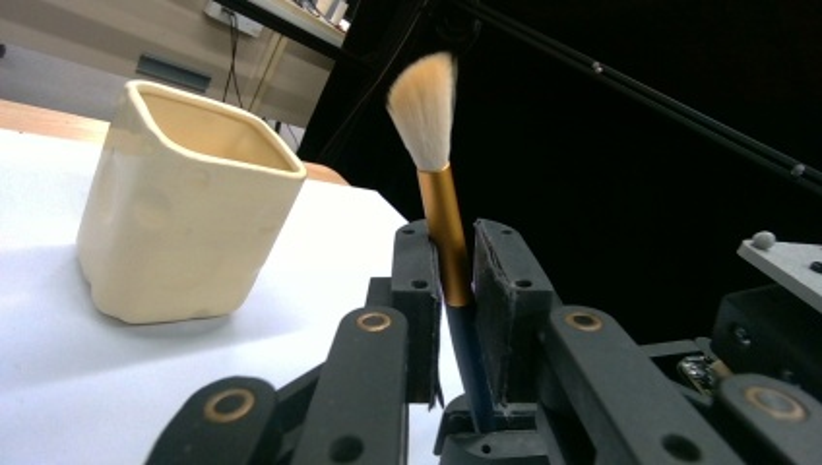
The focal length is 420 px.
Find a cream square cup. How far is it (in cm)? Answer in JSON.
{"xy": [198, 181], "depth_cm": 18.9}
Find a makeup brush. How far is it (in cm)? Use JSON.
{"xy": [411, 113], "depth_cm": 9.3}
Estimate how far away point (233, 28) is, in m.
1.37
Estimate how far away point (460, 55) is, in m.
1.40
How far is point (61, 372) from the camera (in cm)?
18.7
